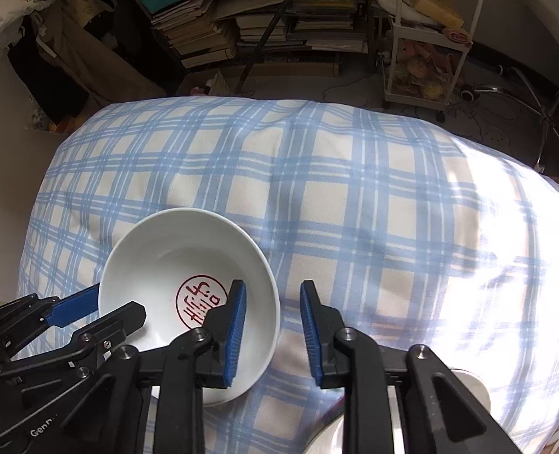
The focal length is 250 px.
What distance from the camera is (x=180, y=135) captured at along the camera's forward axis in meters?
0.212

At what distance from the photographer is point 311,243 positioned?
15.4 centimetres

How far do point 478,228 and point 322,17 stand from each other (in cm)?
72.7

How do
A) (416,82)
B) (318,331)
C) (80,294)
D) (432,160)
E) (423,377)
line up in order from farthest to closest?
1. (416,82)
2. (432,160)
3. (80,294)
4. (318,331)
5. (423,377)

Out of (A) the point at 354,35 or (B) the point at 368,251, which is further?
(A) the point at 354,35

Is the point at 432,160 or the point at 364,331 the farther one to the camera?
the point at 432,160

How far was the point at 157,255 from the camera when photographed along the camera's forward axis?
149 millimetres

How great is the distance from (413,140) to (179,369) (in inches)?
8.45

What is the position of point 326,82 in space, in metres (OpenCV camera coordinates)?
(0.153, -0.462, 0.686)

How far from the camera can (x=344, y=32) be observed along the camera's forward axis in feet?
1.823

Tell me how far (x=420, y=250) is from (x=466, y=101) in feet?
2.618

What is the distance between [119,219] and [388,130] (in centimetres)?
25.8

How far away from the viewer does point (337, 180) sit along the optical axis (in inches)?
6.40

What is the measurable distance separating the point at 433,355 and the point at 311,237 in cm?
10.4

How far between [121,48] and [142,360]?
98.5cm

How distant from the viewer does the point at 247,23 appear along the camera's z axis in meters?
0.554

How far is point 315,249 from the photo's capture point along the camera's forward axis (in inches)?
6.00

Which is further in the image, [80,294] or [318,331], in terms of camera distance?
[80,294]

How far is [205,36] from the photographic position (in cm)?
58.9

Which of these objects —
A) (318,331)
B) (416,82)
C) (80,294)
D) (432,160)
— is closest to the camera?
(318,331)

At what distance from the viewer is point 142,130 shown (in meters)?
0.230

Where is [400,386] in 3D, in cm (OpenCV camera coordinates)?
(4.2, 5.4, 6.4)

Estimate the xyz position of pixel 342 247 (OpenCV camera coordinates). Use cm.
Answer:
(3.9, 1.3, 14.8)
